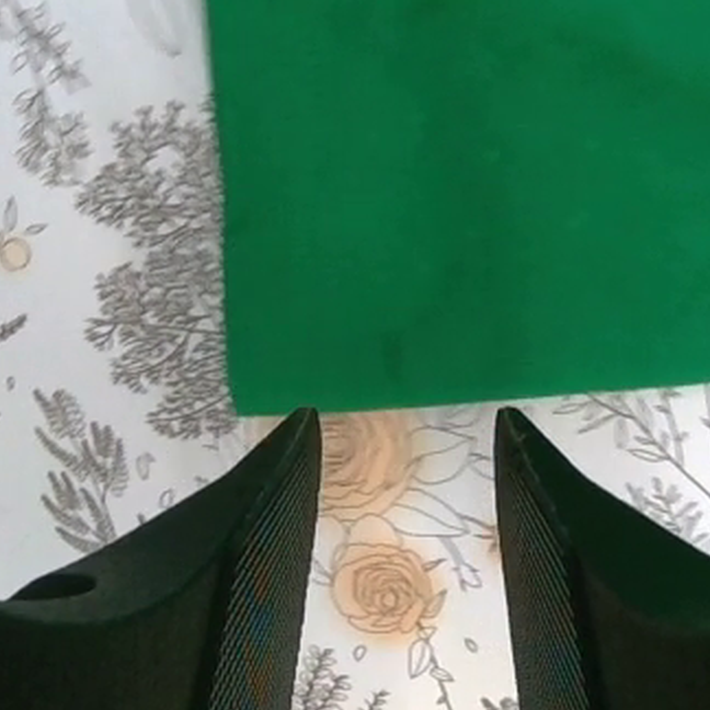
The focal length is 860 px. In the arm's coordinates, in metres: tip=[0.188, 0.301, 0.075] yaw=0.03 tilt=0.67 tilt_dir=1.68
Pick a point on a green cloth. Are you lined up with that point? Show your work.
Green cloth: pixel (623, 82)
Spot straight below the gripper: (423, 354)
Gap right in the picture ≈ 0.042 m
Gap up in the picture ≈ 0.060 m
Picture right, in the arm's axes = (cos(yaw), sin(yaw)) = (cos(0.03), sin(0.03)) = (1.000, 0.030)
Picture up, in the arm's axes = (-sin(yaw), cos(yaw)) = (-0.030, 1.000)
Move = gap right * picture right + gap up * picture up = 0.042 * (1.000, 0.030) + 0.060 * (-0.030, 1.000) = (0.040, 0.061) m
Target = tip + move = (0.188, 0.301) + (0.040, 0.061) = (0.228, 0.362) m
Length of the move = sqrt(0.040^2 + 0.061^2) = 0.073 m
Lined up (within 0.02 m)? 0.073 >= 0.02, so no
